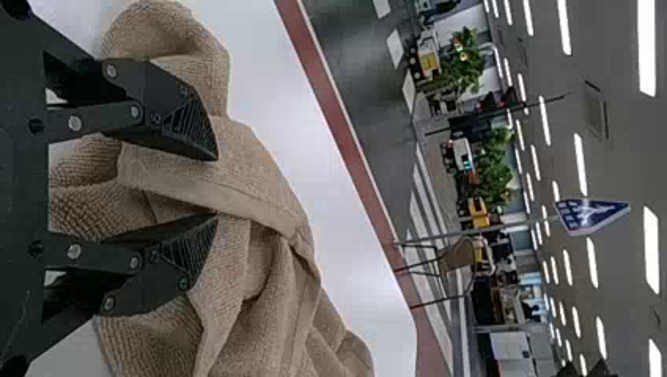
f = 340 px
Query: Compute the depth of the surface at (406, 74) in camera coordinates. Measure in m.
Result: 7.520 metres.
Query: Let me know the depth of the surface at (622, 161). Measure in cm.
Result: 429.8 centimetres.
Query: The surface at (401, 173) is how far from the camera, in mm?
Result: 4794 millimetres.
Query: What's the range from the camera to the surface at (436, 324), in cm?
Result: 461.3 centimetres.
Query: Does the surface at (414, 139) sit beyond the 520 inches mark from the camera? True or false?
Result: False.
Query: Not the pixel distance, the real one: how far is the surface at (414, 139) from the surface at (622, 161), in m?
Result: 3.130 metres.
